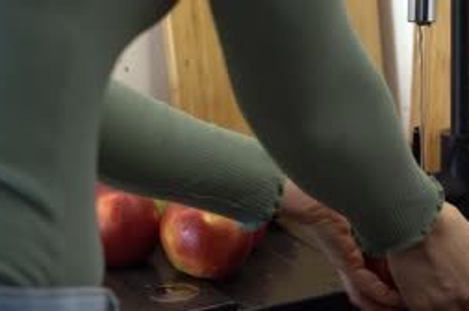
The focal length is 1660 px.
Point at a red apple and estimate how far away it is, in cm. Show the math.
Pixel: (202, 241)
Opposite edges: (160, 224), (245, 258)
Span in pixels = √((245 − 160)² + (258 − 224)²) = 92 px
Physical span ≈ 7.8 cm
Depth = focal length × physical span / span in pixels = 1660 × 7.8 / 92 = 140.7 cm
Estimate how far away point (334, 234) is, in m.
1.21
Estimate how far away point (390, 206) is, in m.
1.02
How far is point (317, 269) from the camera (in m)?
1.47
